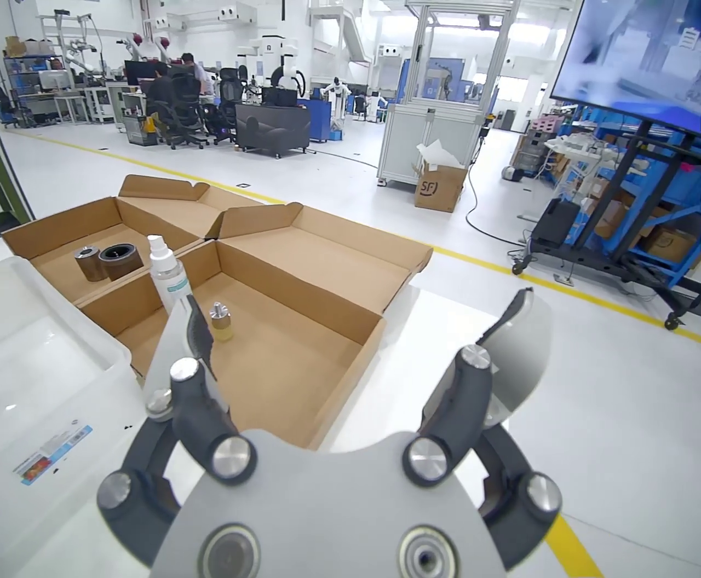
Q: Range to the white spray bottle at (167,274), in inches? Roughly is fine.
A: Estimated at 13 in.
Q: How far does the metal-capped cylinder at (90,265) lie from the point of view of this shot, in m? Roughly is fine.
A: About 0.42 m.
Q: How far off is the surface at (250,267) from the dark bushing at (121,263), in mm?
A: Around 187 mm.
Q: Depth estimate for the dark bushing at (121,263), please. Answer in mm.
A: The depth is 386 mm.
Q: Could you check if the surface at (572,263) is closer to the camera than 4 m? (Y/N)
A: Y
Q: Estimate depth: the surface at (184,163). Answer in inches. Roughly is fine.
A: Maybe 116 in.
